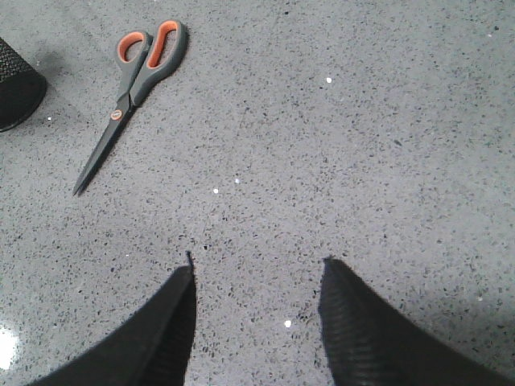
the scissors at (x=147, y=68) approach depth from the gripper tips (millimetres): 294
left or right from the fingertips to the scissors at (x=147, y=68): left
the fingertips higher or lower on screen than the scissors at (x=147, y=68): lower
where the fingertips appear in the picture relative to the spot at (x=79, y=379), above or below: above
